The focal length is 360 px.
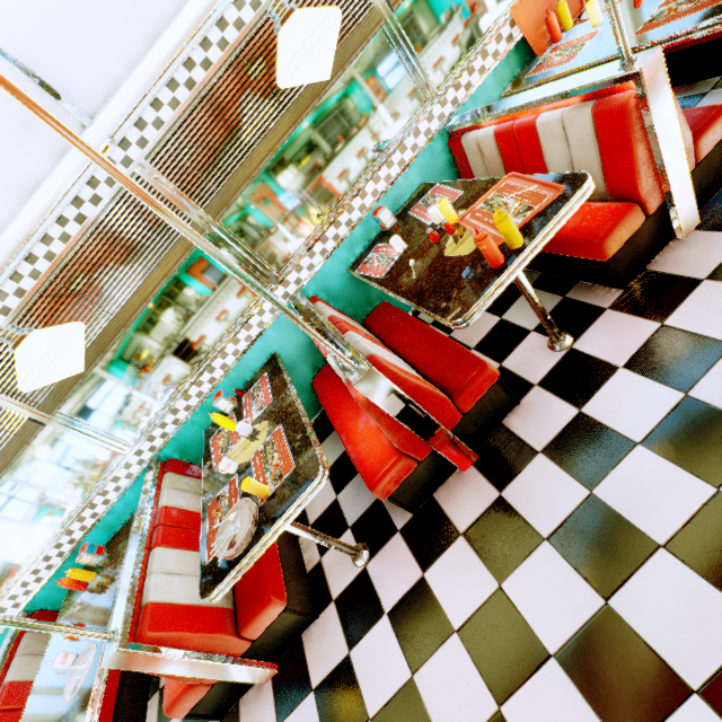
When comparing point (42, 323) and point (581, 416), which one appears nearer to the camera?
point (581, 416)

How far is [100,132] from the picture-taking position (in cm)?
224

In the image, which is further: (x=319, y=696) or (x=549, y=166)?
(x=549, y=166)

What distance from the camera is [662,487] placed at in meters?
1.64

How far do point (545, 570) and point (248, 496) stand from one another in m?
1.66

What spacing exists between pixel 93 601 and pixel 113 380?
1.77 m

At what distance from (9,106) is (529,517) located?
11.8 feet

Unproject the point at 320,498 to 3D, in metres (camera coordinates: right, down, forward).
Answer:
(-0.35, 1.20, 3.15)

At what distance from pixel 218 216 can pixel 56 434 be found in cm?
223

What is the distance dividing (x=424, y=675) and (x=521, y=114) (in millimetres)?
3388

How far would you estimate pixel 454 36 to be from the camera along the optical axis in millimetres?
2883

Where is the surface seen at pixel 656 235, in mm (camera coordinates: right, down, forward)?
(1827, -779, 2236)

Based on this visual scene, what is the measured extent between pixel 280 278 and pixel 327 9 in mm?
1800

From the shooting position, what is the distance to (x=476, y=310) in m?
1.82

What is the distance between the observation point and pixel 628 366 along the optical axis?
2.04 m

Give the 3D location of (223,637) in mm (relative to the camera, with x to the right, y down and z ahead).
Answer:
(-845, 1707, 2225)

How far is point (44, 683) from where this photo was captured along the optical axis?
2.65m

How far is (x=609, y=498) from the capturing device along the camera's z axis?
69.0 inches

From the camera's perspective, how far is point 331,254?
10.3 feet

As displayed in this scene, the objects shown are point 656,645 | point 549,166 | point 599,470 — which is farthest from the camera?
point 549,166

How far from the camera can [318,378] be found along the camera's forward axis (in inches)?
134

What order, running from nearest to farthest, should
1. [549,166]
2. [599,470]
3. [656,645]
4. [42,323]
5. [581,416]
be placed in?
[656,645] < [599,470] < [581,416] < [549,166] < [42,323]

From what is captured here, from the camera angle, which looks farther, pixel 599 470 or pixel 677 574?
pixel 599 470
